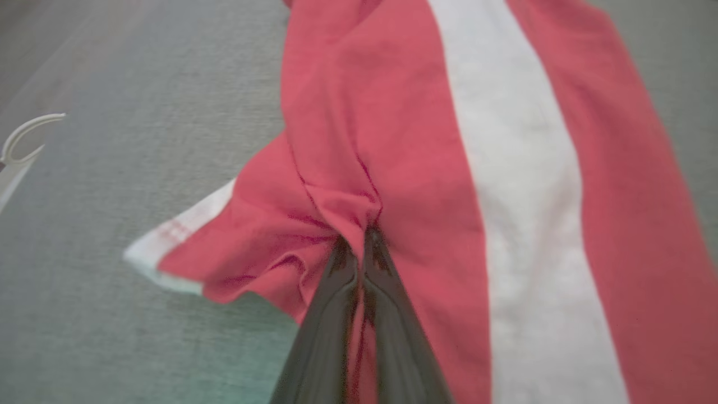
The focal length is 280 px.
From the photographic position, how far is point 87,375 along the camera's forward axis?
0.096 m

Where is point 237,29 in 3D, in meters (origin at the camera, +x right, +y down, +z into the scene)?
(-0.078, -0.118, 0.170)

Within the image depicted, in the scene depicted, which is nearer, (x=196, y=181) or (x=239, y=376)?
(x=239, y=376)

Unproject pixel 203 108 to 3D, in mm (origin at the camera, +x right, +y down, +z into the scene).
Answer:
(-82, -56, 143)

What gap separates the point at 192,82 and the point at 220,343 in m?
0.140

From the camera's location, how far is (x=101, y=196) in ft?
0.412

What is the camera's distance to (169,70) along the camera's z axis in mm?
158

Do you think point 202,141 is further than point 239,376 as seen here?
Yes

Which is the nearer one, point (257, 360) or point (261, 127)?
point (257, 360)

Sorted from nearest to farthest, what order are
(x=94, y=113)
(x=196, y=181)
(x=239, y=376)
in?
1. (x=239, y=376)
2. (x=196, y=181)
3. (x=94, y=113)

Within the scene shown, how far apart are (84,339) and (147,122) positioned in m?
0.106

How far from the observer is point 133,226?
118 mm

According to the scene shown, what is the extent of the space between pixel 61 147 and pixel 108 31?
98 millimetres

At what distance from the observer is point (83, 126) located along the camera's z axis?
0.146 m

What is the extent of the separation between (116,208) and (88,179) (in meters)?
0.029

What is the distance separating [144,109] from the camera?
14.6cm

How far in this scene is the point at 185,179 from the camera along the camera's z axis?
12.5 centimetres

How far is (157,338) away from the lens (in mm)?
99

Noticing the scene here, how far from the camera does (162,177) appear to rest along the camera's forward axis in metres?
0.127

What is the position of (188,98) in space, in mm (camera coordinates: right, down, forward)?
(-94, -64, 147)

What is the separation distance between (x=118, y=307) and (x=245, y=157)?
79 millimetres

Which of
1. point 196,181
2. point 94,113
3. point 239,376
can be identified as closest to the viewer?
point 239,376

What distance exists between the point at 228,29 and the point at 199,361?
0.189 metres
